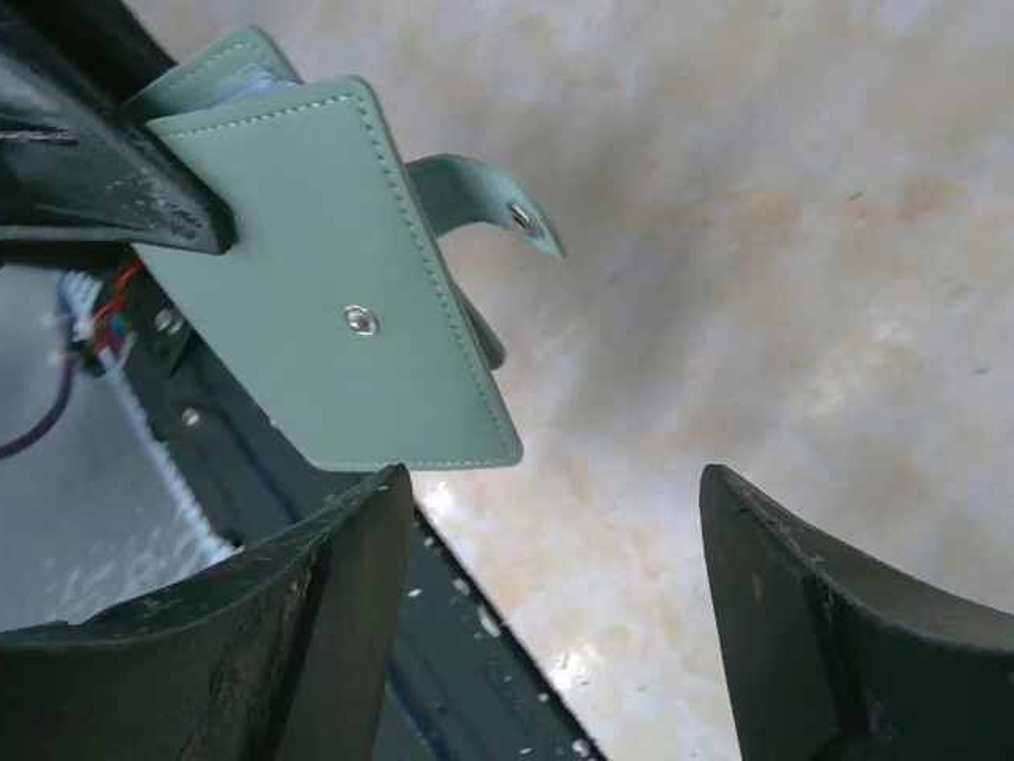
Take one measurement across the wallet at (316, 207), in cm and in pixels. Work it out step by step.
Actual size ≈ 11.3 cm
Opposite edges: (193, 59), (520, 451)
Size in pixels = √((520 - 193)² + (451 - 59)²) = 510 px
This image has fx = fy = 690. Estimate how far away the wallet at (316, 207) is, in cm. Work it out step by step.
Depth = focal length × actual size / size in pixels = 690 × 11.3 / 510 = 15.3 cm
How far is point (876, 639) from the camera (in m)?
0.066
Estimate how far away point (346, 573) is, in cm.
10.1
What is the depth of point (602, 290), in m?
0.245
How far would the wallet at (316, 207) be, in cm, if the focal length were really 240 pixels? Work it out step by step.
Depth = focal length × actual size / size in pixels = 240 × 11.3 / 510 = 5.3 cm
